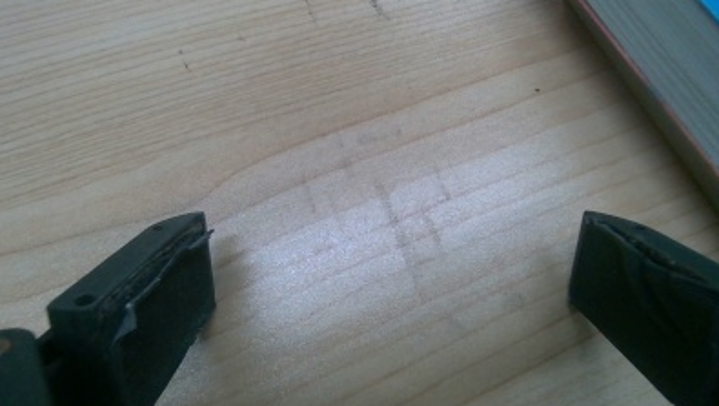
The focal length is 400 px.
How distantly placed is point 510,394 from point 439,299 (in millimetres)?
27

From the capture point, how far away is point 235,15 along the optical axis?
0.411 feet

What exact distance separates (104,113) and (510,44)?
4.92 inches

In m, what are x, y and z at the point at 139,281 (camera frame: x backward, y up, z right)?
(-0.062, -0.013, -0.035)

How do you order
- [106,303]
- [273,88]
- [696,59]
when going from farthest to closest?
1. [273,88]
2. [696,59]
3. [106,303]

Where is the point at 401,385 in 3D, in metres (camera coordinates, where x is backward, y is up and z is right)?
(-0.093, -0.043, 0.010)

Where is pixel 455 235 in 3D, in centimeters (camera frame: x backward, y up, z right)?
(-10.4, -0.9, 2.5)

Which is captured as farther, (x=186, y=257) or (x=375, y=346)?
(x=375, y=346)

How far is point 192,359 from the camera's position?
0.093m

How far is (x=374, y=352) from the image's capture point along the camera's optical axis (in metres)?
0.095

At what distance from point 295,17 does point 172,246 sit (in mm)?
88

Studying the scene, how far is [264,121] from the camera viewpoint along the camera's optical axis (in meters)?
0.114

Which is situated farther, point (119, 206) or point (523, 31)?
point (523, 31)

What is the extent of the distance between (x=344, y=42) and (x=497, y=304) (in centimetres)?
8.8

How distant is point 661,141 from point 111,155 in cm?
15.7

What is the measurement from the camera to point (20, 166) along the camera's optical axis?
0.351 ft

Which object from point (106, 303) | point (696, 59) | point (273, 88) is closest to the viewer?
point (106, 303)

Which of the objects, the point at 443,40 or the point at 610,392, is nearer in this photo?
the point at 610,392

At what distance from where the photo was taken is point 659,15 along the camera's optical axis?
0.093 metres

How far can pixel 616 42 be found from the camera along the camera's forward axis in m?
0.104

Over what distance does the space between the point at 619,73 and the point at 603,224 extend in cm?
6.6

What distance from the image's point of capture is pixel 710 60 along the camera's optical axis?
0.285 feet

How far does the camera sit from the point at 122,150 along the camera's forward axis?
110 mm
